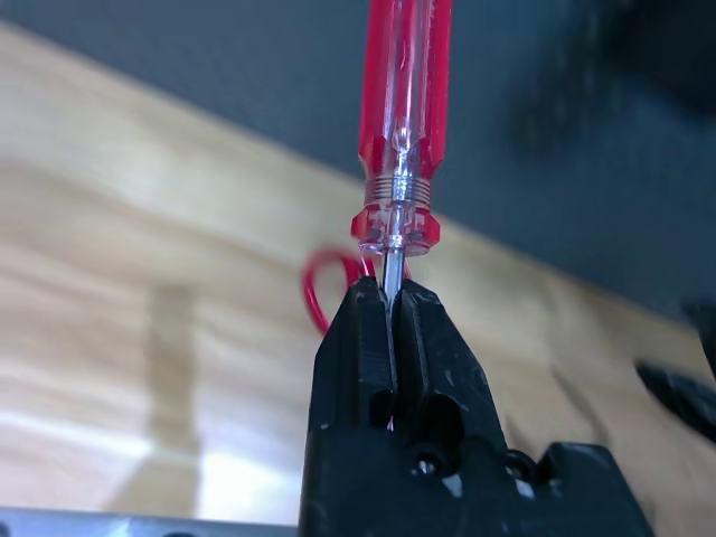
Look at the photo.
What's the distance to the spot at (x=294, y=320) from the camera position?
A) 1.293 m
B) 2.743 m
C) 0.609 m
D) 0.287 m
D) 0.287 m
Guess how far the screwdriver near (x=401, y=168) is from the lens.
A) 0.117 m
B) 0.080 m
A) 0.117 m
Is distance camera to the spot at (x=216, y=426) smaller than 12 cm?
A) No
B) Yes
A) No
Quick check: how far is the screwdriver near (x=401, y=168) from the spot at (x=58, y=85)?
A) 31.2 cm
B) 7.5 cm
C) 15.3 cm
A) 31.2 cm
